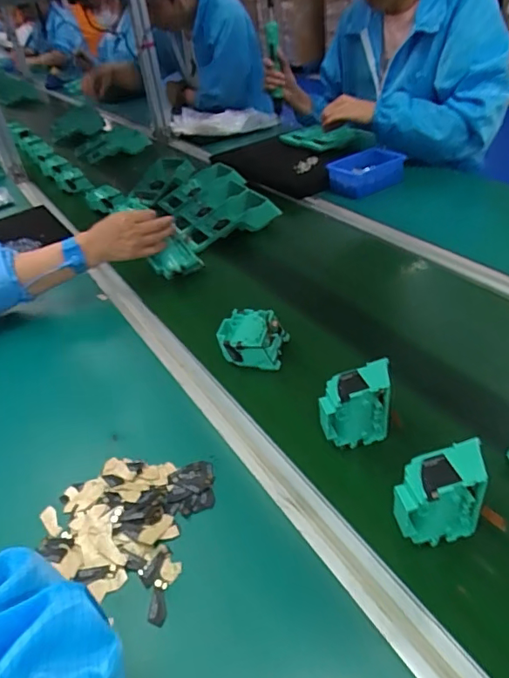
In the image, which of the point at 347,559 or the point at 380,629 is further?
the point at 347,559

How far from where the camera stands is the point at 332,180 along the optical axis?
1084 millimetres

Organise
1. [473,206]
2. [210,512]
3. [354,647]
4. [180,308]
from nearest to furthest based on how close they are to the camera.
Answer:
[354,647] < [210,512] < [180,308] < [473,206]

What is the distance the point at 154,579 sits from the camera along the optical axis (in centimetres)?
42.1

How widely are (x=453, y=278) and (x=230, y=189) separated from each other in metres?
0.53

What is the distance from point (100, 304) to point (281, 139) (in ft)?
2.56

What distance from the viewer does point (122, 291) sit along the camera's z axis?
0.83 metres

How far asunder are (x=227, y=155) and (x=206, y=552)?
3.668 feet

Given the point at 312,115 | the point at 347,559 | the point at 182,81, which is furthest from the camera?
the point at 182,81

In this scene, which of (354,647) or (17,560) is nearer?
(17,560)

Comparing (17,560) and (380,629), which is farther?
(380,629)

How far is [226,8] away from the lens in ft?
5.57

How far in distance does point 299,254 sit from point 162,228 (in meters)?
0.26

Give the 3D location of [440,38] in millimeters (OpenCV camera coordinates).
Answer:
(434, -701, 1182)

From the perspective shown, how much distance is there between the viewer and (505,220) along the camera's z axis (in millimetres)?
1168

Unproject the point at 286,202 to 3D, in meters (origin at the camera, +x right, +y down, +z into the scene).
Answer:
(0.067, -0.288, 1.068)

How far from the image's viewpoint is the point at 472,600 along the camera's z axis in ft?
1.27

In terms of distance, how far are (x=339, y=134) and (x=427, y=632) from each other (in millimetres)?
1152

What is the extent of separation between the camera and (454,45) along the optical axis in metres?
1.17

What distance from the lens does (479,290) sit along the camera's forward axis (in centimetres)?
70.3

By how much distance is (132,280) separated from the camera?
0.83 meters

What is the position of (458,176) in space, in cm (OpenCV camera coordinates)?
(48.3, -38.4, 119.7)

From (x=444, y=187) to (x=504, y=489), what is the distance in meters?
0.92
